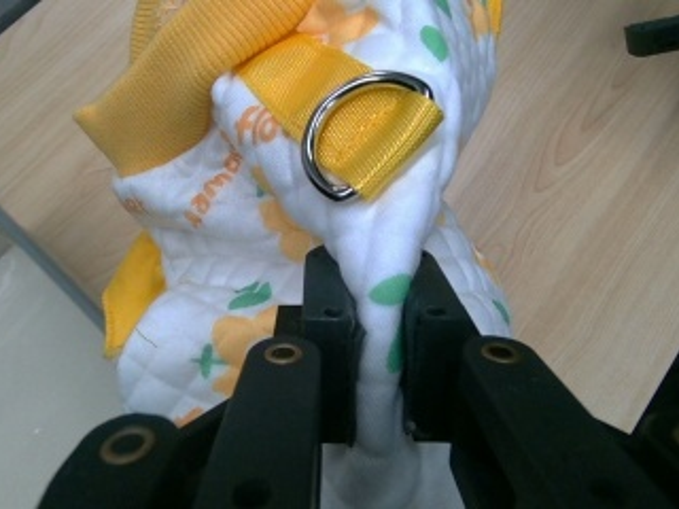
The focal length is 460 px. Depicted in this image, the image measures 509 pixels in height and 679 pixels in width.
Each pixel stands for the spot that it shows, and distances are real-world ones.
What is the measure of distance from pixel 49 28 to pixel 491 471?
50.1cm

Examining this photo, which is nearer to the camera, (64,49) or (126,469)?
(126,469)

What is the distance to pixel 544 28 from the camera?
395mm

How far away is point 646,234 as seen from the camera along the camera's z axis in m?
0.336

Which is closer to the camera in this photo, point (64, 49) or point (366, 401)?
point (366, 401)

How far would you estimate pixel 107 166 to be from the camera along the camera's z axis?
35.6 centimetres

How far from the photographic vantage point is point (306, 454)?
2.06 inches

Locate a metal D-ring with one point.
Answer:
(363,132)

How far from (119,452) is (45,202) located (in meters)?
0.363

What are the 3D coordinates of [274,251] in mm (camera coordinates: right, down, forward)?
(-17, -1, 118)

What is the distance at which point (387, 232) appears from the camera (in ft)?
0.287

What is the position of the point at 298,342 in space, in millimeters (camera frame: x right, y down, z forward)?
(-7, 14, 74)

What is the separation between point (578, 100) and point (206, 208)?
1.170 ft

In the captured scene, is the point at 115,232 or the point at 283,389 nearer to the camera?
the point at 283,389

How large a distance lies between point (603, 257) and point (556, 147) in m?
0.091

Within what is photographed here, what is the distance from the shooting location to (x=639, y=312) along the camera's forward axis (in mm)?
319

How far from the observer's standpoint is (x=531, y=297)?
1.058 feet

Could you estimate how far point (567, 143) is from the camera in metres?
0.360
